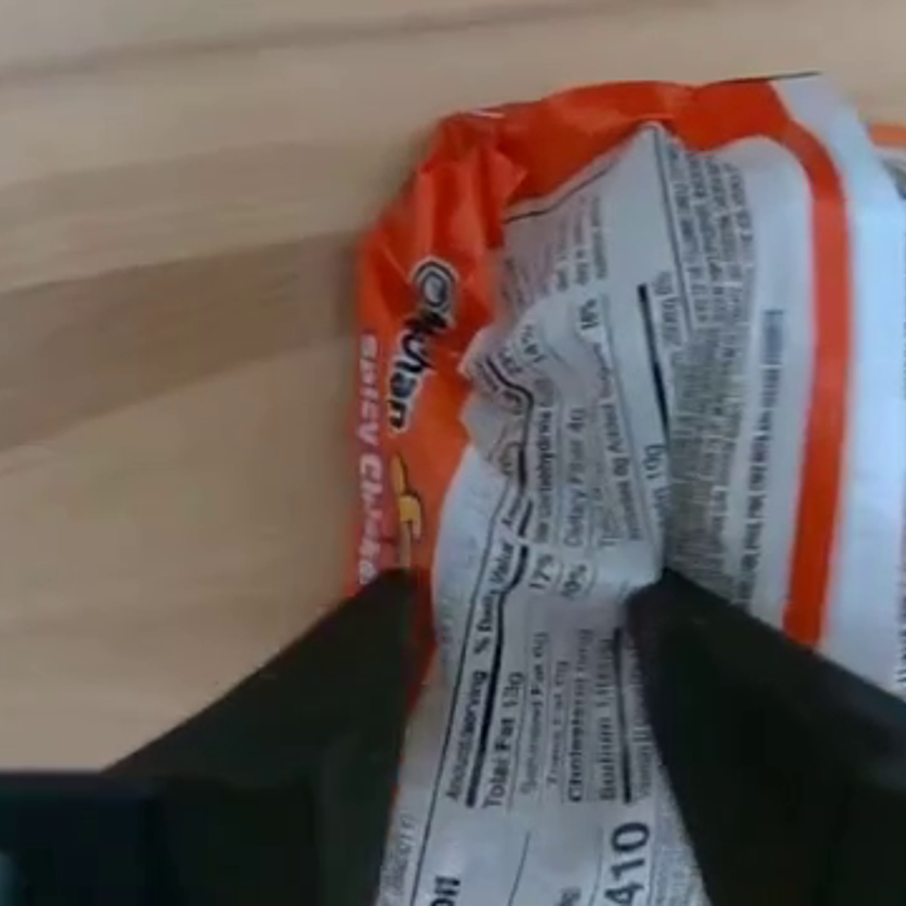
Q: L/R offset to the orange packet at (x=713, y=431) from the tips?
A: Right by 1.9 cm
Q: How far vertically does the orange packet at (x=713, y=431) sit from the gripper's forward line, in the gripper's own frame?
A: Up by 2.6 cm
